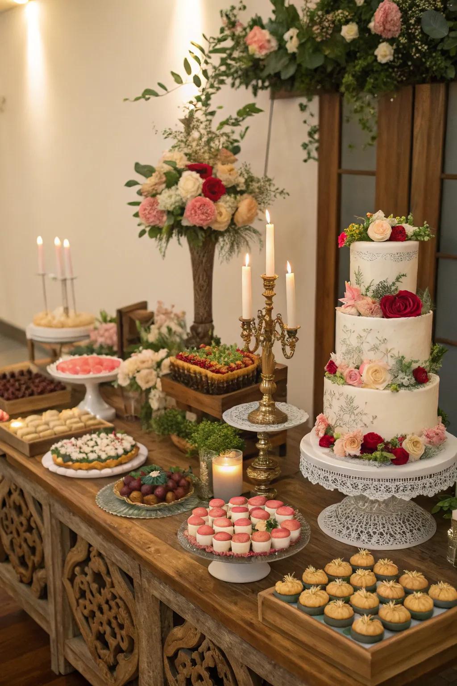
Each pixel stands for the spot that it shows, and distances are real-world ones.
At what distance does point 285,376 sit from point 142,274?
2.02 m

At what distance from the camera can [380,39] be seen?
2494 millimetres

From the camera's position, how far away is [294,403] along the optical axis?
347 cm

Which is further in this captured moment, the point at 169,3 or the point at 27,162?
the point at 27,162

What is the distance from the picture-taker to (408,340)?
6.36 feet

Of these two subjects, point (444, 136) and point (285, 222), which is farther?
point (285, 222)

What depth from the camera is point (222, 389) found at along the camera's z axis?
2.54m

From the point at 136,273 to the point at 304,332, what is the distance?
1533 mm

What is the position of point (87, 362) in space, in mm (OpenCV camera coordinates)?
(-564, 77, 3121)

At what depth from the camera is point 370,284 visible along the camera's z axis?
1.97m

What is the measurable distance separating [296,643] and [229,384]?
1067 millimetres

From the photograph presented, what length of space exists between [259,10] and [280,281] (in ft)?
3.65

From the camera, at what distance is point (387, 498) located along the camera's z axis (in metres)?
2.03

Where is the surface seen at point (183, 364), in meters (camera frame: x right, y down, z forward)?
(-0.15, 0.07, 2.64)

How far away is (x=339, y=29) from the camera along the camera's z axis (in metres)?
2.59

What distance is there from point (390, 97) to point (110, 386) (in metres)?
1.63

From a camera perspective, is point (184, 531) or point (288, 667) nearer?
point (288, 667)

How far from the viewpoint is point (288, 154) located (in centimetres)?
322

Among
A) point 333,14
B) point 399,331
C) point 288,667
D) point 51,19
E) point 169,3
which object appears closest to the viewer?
point 288,667

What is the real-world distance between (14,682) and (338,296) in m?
1.83

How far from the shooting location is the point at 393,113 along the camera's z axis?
265cm

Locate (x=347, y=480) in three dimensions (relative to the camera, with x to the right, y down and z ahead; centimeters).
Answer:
(29, 33, 189)

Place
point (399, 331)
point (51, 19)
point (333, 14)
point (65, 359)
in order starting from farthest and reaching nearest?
point (51, 19) → point (65, 359) → point (333, 14) → point (399, 331)
